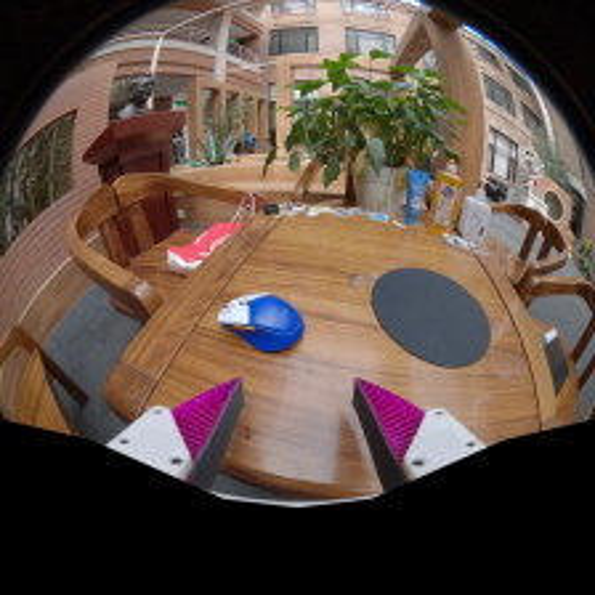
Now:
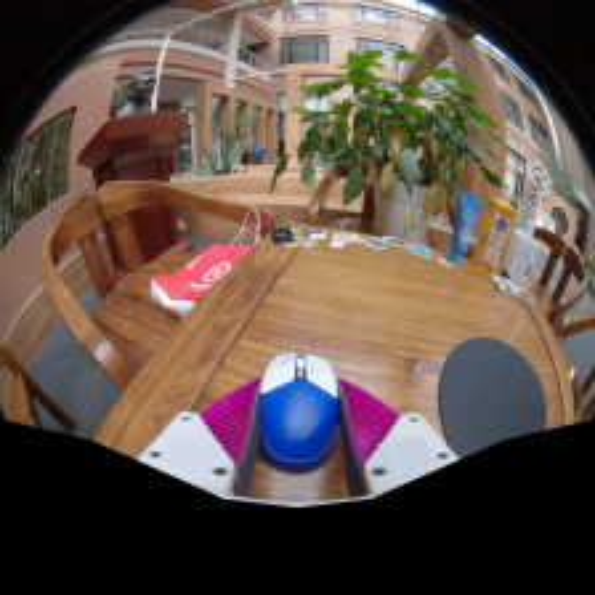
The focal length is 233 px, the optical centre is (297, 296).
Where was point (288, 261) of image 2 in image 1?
[274, 226]
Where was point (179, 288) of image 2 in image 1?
[191, 254]
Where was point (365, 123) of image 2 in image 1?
[341, 117]
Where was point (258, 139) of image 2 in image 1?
[250, 129]
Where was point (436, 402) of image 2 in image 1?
[369, 296]
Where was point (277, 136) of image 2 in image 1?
[268, 125]
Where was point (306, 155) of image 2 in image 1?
[292, 146]
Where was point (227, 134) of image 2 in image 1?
[219, 125]
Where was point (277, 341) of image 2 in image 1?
[266, 265]
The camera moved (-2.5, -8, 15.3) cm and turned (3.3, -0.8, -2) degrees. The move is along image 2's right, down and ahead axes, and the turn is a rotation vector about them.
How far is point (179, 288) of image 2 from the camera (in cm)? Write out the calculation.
Match in image 1: (191, 254)
Lens distortion: too large to triangulate
Depth ≈ 51.6 cm
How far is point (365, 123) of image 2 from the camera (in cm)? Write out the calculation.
Match in image 1: (341, 117)
Lens distortion: too large to triangulate
Depth ≈ 64.8 cm
